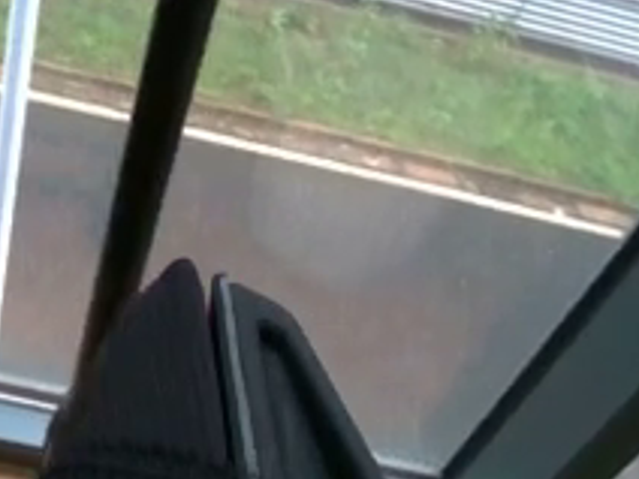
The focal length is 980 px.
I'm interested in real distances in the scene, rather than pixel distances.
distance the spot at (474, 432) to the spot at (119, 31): 74 centimetres.
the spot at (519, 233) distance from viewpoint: 120 centimetres.
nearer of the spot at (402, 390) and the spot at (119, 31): The spot at (119, 31).
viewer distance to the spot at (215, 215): 115 centimetres.
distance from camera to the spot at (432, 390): 138 centimetres.
